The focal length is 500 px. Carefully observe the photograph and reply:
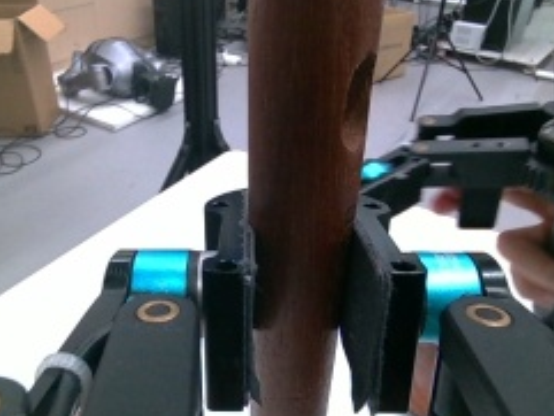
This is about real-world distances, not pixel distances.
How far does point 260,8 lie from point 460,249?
59.2 centimetres

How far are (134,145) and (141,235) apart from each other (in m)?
1.675

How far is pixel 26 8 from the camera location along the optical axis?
7.011 feet

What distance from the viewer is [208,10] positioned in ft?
4.515

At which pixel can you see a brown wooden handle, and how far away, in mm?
[302, 106], 78 mm

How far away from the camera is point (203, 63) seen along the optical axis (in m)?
1.443

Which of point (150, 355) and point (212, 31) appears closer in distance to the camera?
point (150, 355)

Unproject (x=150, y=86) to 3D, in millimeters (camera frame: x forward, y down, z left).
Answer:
(2410, -597, 622)

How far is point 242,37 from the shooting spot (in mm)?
3620

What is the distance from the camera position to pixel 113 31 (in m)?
3.082

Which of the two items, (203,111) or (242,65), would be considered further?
(242,65)

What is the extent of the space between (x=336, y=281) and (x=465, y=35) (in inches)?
142.09

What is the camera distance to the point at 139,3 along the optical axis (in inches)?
125.29

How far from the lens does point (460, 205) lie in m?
0.248

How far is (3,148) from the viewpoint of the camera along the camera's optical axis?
2111 millimetres

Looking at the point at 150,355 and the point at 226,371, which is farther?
the point at 226,371

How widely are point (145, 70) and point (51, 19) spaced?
19.40 inches

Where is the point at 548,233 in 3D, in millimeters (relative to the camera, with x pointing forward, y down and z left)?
(261, 13, -137)
